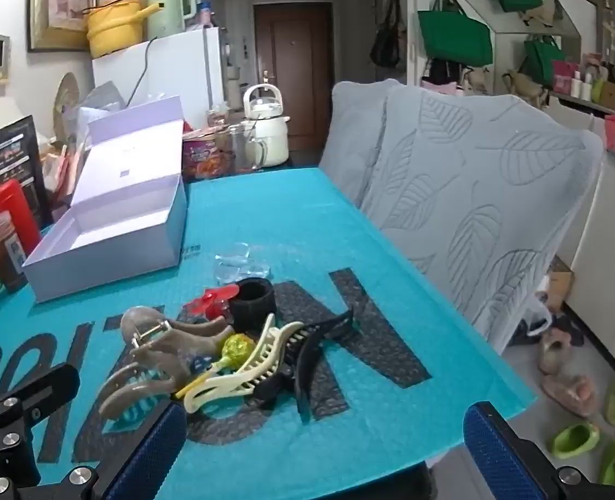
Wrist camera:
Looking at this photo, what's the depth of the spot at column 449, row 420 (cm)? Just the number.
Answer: 17.9
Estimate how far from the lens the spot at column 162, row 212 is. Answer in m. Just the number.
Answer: 0.555
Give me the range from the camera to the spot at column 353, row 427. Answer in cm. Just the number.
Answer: 18.9
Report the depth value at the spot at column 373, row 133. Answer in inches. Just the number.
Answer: 32.1
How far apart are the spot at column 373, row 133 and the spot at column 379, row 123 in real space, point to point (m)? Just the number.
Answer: 0.033
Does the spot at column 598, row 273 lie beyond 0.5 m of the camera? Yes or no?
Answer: yes
